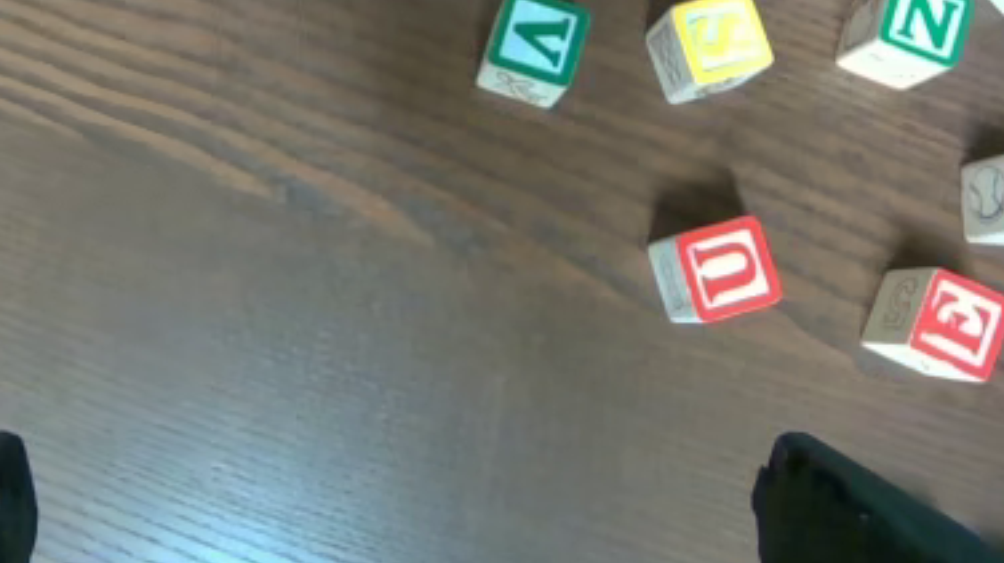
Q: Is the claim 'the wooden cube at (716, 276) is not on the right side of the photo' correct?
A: no
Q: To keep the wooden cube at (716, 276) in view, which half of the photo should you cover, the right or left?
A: left
